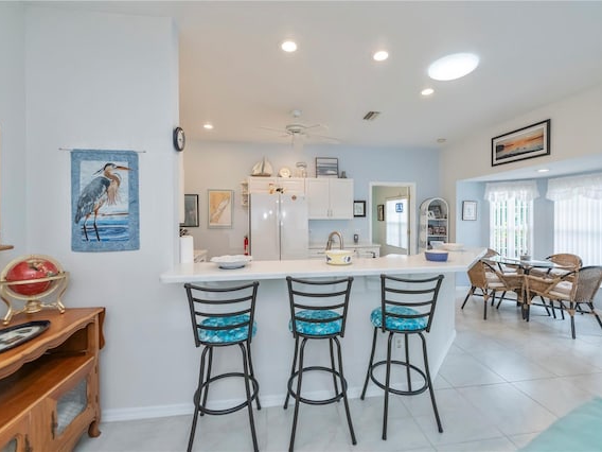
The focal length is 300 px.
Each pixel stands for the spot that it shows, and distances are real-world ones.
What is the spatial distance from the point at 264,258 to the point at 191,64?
2.62m

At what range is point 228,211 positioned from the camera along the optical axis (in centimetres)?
506

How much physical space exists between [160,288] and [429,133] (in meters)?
4.30

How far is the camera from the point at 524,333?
3526 mm

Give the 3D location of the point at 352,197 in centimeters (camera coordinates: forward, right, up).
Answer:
(516, 90, 49)

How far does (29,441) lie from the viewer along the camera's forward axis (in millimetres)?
1347

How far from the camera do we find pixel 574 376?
2.56 metres

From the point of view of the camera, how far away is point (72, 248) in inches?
79.6

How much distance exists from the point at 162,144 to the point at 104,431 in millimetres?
1913

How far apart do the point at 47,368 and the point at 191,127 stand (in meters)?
3.41

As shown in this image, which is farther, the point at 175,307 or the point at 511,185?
the point at 511,185

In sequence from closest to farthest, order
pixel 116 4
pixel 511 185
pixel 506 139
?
pixel 116 4 → pixel 506 139 → pixel 511 185

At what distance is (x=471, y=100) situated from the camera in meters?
3.27

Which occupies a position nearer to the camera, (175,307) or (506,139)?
(175,307)

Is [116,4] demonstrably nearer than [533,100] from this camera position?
Yes

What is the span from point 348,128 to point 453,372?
3.31 metres

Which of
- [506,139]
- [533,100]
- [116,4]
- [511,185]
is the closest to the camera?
[116,4]

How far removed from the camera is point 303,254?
4513 mm

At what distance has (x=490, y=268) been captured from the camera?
418 cm

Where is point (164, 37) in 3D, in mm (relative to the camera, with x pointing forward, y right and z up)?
(2068, -925, 1283)

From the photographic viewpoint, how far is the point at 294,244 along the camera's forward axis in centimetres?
446

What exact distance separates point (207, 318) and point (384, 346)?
1.37 meters

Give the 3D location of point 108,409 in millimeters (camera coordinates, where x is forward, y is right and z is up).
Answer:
(2077, -1306, -1246)
